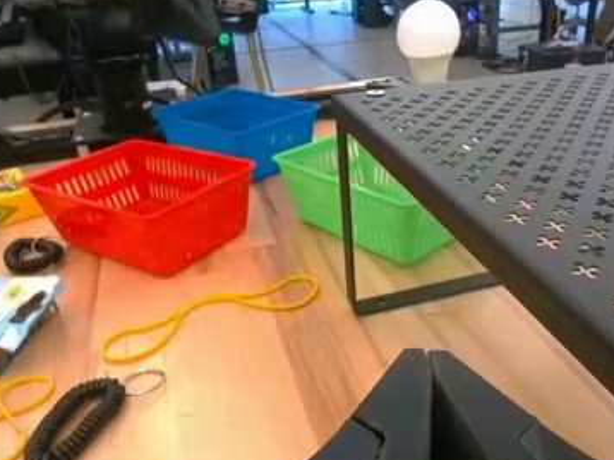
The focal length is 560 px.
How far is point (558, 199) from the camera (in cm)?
17.0
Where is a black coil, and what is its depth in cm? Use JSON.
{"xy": [48, 455], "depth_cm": 26.1}
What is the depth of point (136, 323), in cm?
36.0
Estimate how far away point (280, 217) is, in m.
0.487
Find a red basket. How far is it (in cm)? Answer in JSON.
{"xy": [117, 218], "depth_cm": 38.7}
